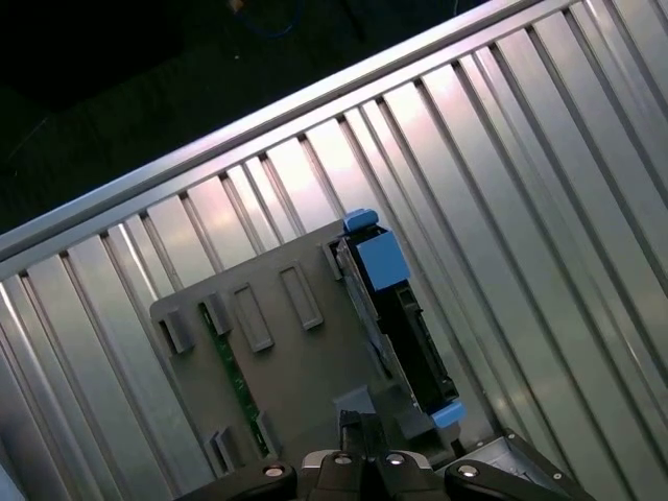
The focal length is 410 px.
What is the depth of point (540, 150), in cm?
37.8
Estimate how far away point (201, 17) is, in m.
1.211
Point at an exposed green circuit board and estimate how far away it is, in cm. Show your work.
Pixel: (242, 391)
Edge pixels: (205, 305), (268, 453)
Size in the image = sqrt((268 - 205)^2 + (453 - 305)^2) = 161 px
Physical size: about 13.2 cm
Depth = focal length * physical size / size in the image = 410 * 13.2 / 161 = 33.6 cm
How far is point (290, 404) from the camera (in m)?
0.354
